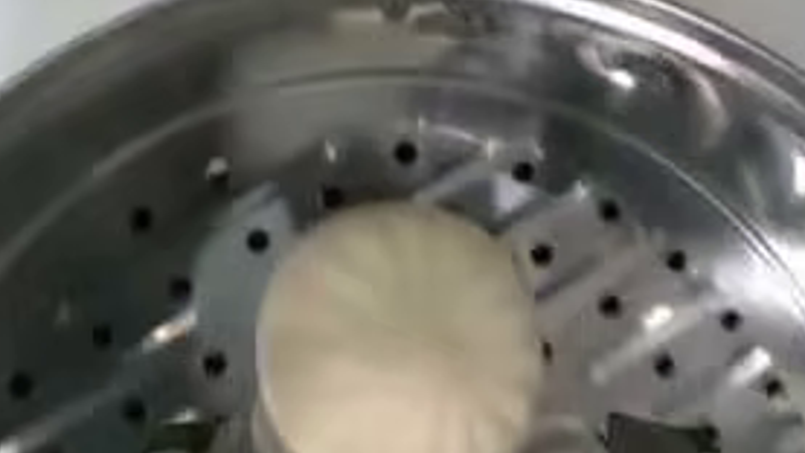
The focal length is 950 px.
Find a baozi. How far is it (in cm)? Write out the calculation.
Pixel: (396, 352)
Endpoints: (253, 347), (544, 357)
Size in pixels = sqrt((544 - 253)**2 + (357 - 347)**2) = 291 px
Real size ~ 7.2 cm
Distance = focal length * real size / size in pixels = 950 * 7.2 / 291 = 23.5 cm
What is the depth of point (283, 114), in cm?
27.5
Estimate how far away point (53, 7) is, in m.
0.423
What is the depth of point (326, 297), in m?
0.229
